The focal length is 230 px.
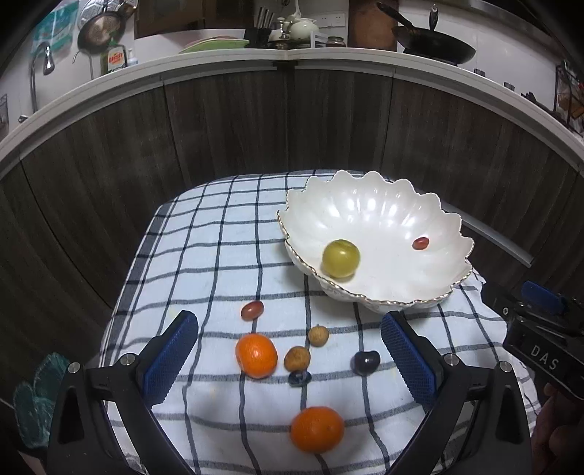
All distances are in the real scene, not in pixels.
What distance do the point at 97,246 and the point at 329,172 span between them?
627mm

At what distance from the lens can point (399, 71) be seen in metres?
0.396

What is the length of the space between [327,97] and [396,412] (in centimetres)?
76.9

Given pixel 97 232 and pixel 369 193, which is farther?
pixel 97 232

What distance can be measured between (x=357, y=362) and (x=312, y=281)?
12.7 cm

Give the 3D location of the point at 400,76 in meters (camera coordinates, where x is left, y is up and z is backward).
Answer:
(-0.293, 0.450, -0.403)

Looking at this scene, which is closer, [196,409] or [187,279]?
[196,409]

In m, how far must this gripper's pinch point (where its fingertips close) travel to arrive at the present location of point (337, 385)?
0.128

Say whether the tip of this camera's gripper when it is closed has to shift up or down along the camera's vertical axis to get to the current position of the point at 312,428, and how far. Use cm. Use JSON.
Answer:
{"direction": "down", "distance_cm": 10.8}

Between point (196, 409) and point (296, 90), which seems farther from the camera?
point (296, 90)

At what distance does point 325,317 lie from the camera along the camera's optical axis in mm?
253

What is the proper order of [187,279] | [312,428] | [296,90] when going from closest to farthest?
[312,428]
[187,279]
[296,90]

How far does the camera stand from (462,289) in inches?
10.10

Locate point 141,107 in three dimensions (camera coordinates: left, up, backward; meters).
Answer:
(0.347, 0.331, -0.362)

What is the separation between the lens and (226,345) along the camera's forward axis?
22.3 cm

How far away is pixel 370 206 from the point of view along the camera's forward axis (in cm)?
38.3

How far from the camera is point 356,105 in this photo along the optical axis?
54.5cm

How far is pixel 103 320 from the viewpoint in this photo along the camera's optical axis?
1.653ft

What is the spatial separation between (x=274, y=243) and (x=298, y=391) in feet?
0.723

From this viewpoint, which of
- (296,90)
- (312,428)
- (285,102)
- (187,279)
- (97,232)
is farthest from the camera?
(285,102)

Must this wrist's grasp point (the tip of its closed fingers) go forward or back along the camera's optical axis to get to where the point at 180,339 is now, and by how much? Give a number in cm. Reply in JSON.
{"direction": "back", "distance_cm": 4.8}

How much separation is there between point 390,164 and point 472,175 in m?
0.252

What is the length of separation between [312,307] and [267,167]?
663mm

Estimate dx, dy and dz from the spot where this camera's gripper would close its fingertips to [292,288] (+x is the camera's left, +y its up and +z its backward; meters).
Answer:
(-0.005, -0.016, -0.154)

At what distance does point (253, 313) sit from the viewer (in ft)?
0.814

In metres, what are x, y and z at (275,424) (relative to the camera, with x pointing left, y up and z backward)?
(0.012, -0.163, -0.162)

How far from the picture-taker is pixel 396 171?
1.934 ft
